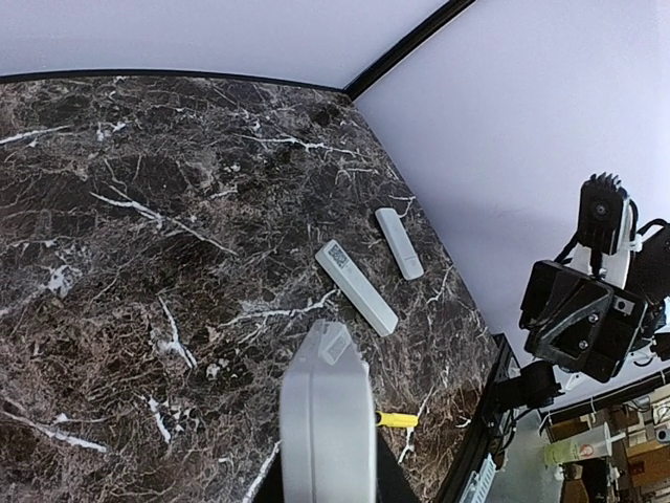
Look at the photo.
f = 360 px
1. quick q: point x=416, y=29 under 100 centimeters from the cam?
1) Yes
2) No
1)
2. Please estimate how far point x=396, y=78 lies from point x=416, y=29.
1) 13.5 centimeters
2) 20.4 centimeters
1)
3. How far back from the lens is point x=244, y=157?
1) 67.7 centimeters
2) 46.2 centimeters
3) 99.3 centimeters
2)
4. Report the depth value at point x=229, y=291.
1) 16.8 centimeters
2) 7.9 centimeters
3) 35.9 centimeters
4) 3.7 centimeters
3)
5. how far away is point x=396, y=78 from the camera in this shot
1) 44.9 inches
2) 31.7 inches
2)
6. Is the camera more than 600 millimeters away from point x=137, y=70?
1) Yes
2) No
2)
